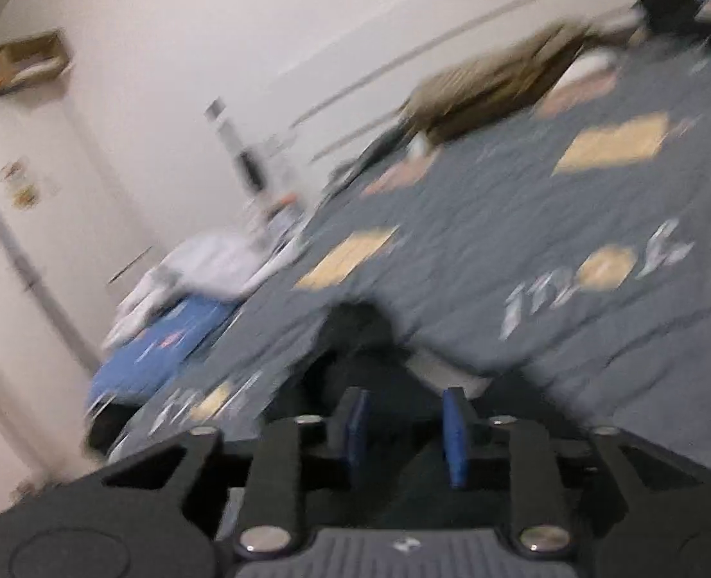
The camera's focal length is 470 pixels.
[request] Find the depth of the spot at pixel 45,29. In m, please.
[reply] about 1.925m
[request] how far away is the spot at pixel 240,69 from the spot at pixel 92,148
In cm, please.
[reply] about 101.6cm
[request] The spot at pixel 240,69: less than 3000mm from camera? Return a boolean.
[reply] true
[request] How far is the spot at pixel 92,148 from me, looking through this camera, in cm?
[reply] about 219.4cm
